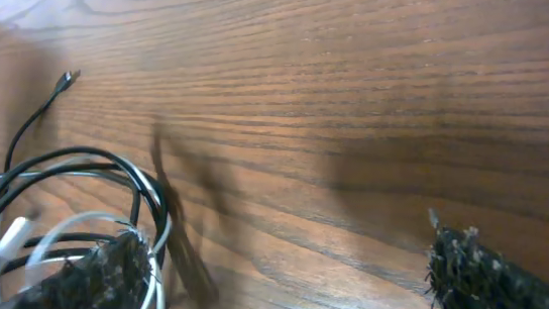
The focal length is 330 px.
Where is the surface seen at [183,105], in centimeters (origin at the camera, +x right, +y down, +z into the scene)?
(-6.7, -3.6, 24.2)

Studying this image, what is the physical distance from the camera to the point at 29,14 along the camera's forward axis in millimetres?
482

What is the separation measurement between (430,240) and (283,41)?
143 millimetres

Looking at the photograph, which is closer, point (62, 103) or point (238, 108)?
point (238, 108)

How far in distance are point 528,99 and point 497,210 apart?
4.8cm

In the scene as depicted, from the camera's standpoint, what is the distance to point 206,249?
0.196m

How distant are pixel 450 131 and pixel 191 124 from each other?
0.164 m

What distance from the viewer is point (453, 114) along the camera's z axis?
0.144 m

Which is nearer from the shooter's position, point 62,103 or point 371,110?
point 371,110

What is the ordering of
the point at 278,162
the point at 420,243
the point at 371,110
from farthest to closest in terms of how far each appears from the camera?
the point at 278,162, the point at 371,110, the point at 420,243

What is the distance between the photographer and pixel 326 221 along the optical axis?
0.162 metres

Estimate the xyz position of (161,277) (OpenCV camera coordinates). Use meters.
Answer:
(-0.070, 0.077, 0.208)

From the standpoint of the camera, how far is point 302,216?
0.170 metres

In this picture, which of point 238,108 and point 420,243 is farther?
point 238,108

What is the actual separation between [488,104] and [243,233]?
136mm

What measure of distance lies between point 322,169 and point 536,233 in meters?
0.091

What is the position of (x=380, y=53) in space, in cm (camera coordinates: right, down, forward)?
(5.7, -5.4, 17.1)

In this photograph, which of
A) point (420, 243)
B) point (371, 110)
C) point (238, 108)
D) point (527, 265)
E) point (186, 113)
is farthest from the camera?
point (186, 113)

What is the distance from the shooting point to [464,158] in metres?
0.137

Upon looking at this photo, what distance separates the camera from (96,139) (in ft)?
0.957

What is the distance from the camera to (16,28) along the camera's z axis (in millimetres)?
494

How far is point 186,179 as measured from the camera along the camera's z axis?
22.0 cm
